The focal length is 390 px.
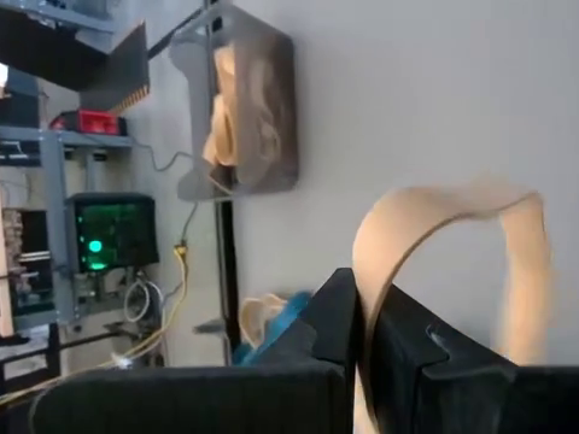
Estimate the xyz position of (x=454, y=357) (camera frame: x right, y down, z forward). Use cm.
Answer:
(2.6, 2.2, 5.8)

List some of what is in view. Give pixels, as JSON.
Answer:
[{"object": "tan rubber band", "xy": [461, 242]}]

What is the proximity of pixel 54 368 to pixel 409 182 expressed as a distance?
330.1 centimetres

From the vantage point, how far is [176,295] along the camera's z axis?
2.60 m

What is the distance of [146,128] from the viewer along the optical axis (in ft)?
9.01

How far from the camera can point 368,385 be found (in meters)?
0.09

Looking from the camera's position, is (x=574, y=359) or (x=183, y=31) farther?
(x=183, y=31)

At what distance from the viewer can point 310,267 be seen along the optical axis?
43.5cm

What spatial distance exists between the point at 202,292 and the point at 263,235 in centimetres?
196.5

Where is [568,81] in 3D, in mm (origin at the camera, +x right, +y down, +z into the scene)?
(183, -89, 241)

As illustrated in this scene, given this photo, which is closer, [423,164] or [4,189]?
[423,164]

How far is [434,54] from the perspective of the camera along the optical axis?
0.31 meters

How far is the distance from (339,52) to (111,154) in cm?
311.2

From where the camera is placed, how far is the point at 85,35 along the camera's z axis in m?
3.06

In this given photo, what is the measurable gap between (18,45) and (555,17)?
11.409 feet

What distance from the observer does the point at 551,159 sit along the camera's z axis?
0.25m

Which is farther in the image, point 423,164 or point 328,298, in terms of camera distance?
point 423,164

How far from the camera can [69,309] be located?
106.64 inches
